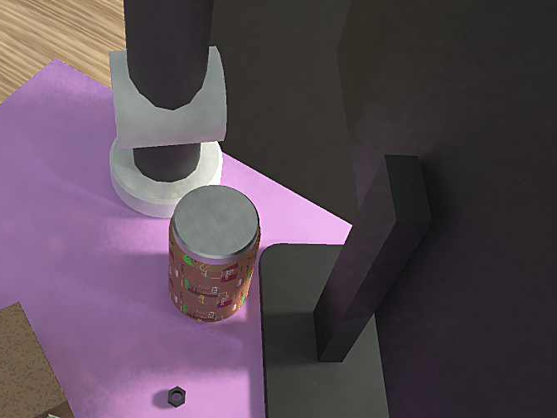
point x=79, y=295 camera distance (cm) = 67.1
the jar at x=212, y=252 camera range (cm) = 56.4
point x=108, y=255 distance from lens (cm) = 70.1
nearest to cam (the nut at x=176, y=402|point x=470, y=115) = point x=470, y=115
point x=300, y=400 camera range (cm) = 63.5
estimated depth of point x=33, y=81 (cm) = 81.3
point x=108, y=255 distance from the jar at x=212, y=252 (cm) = 18.5
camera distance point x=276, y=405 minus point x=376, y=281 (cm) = 11.9
